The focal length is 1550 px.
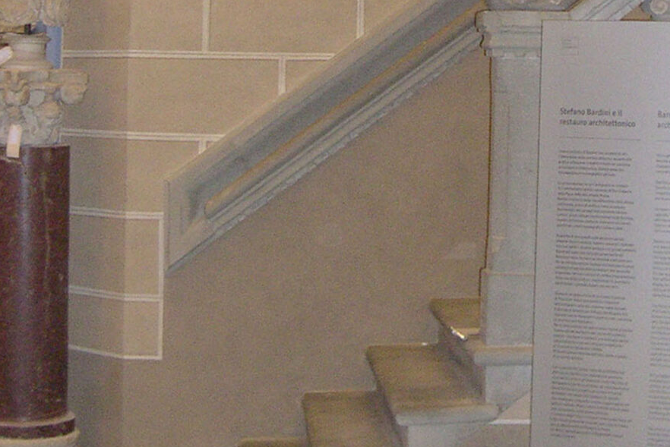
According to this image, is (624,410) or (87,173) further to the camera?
(87,173)

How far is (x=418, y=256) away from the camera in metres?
5.39

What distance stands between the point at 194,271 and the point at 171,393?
44 centimetres

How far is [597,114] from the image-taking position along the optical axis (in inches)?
142

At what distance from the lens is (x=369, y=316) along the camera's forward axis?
213 inches

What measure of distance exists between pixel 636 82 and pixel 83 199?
8.48ft

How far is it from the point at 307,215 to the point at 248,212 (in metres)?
0.21

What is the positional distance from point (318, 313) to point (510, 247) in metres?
1.37

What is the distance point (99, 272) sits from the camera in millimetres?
5532

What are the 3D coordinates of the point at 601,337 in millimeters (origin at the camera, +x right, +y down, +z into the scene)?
(627, 268, 3610)

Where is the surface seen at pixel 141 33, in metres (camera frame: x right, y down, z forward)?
(-0.67, -0.65, 5.41)

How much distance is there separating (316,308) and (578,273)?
1.89 metres

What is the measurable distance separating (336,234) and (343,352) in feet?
1.37

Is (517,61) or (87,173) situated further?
(87,173)

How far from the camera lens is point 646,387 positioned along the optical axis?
3578mm

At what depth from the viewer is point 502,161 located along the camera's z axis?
414 cm

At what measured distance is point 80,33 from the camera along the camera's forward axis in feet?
18.4

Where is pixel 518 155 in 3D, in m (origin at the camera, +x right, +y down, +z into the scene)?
(0.49, -0.18, 4.13)

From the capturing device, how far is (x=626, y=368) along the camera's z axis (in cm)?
359

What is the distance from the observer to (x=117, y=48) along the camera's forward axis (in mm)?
5454

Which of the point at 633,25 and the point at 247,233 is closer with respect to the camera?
the point at 633,25
